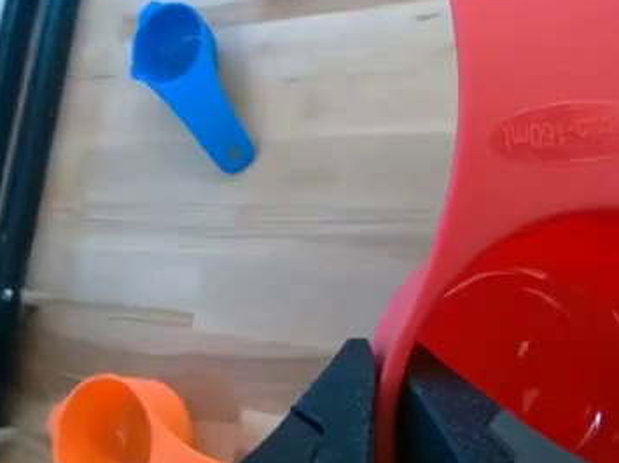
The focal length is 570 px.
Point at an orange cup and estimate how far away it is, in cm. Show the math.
Location: (121, 430)
Opposite edges: (51, 428), (191, 428)
Apparent span = 191 - 51 = 140 px
Physical span ~ 8.8 cm
Distance from the camera = focal length * physical span / apparent span = 570 * 8.8 / 140 = 35.8 cm
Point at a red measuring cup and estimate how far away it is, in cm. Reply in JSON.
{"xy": [595, 296], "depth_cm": 12.5}
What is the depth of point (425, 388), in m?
0.08
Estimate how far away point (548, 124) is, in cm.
9.1
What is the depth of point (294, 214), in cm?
36.7
